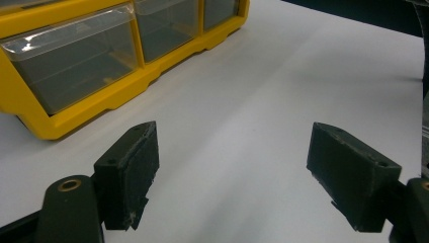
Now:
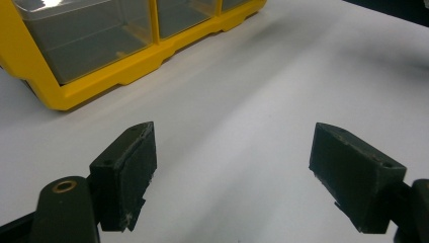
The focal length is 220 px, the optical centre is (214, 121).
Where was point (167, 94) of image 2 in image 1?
[155, 115]
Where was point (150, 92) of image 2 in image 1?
[138, 114]
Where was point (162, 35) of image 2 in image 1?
[147, 59]
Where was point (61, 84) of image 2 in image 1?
[50, 115]
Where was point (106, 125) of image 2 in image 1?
[97, 150]
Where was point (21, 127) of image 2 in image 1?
[12, 159]
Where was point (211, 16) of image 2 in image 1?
[194, 37]
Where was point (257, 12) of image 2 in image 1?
[239, 28]
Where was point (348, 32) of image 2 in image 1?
[327, 41]
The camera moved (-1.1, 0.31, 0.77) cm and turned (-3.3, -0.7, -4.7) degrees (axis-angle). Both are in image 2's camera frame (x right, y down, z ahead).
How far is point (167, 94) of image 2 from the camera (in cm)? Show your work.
In image 1: (155, 115)
Lens distortion: small
Corrected for the turn = (155, 115) rotated by (3.3, 0.7, 4.7) degrees = (159, 98)
Shift in x = 159 - 167 = -8 px, too small to triangulate
Estimated depth ~ 25.6 cm
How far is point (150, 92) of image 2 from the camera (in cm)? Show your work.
In image 1: (138, 114)
Lens distortion: small
Corrected for the turn = (138, 114) rotated by (3.3, 0.7, 4.7) degrees = (142, 95)
Shift in x = 142 - 150 = -8 px, too small to triangulate
Estimated depth ~ 25.6 cm
